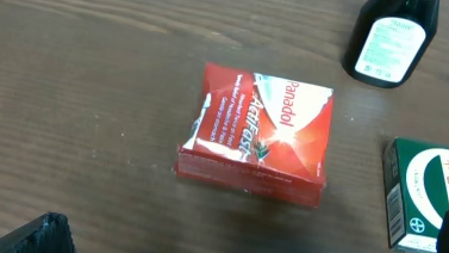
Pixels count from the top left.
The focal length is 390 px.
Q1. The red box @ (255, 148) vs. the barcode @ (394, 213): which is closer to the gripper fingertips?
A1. The red box.

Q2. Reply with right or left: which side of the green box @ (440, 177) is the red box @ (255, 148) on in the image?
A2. Left.

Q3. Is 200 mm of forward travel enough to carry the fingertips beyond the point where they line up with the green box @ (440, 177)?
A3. Yes.

